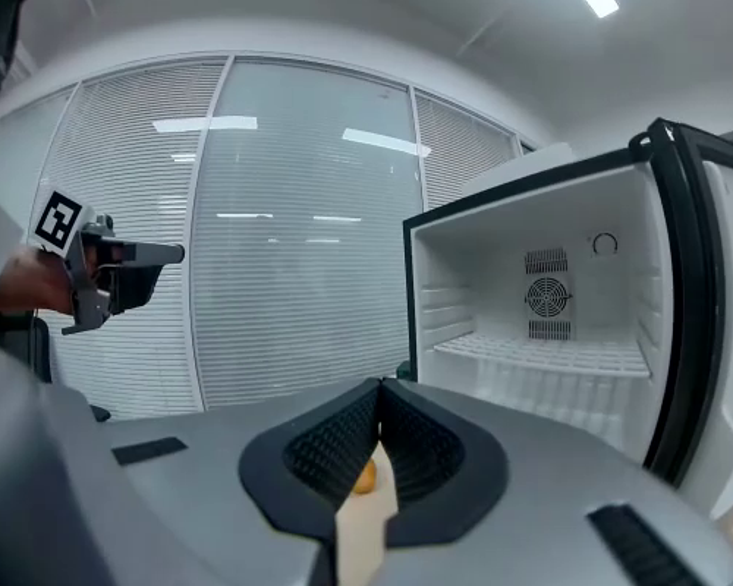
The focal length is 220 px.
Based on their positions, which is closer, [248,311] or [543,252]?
[543,252]

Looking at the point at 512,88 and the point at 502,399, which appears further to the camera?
the point at 512,88

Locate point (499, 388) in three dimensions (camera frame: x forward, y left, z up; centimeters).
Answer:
(46.6, -31.5, -24.0)

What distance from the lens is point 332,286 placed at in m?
0.955

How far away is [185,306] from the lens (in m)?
0.759

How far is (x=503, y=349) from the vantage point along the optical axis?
0.351 metres

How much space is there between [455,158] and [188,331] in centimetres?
168.4

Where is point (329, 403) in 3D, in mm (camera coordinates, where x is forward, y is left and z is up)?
(86, 15, -45)

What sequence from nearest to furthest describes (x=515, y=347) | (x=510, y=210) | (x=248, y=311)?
(x=510, y=210), (x=515, y=347), (x=248, y=311)

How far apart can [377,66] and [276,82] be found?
67.6 centimetres

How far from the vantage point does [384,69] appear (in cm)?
102.2

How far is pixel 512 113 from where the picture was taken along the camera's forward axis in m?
1.434

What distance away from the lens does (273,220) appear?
0.872 metres

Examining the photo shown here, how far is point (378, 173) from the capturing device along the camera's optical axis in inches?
40.23

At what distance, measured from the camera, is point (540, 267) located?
0.381 metres

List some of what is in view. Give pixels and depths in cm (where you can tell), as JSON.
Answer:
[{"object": "orange", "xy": [364, 478]}, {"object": "fridge", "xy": [562, 327], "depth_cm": 35.0}]

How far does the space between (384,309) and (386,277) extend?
152mm

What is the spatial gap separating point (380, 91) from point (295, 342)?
1.463 meters
